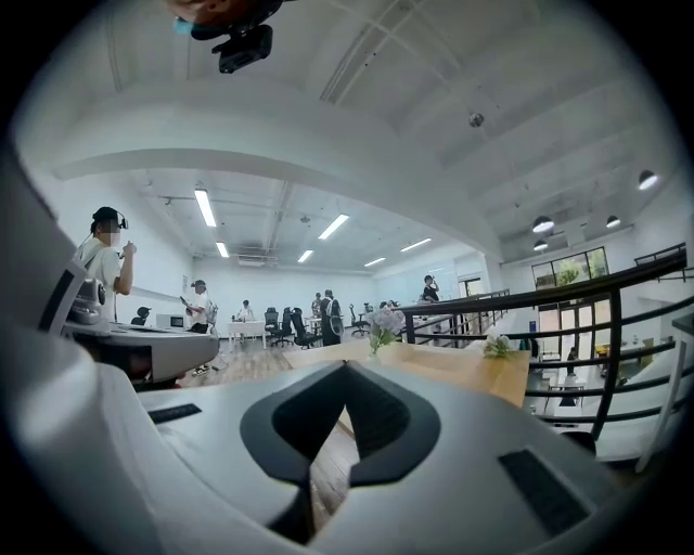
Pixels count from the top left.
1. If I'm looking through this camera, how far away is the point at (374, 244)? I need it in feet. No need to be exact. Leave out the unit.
19
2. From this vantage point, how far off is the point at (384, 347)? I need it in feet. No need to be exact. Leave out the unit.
3
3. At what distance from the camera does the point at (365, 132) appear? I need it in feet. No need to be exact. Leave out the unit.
5
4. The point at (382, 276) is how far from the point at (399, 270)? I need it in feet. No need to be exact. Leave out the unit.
2
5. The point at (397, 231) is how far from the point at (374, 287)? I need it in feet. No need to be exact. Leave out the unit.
7
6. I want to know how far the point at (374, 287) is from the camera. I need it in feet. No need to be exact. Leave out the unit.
18
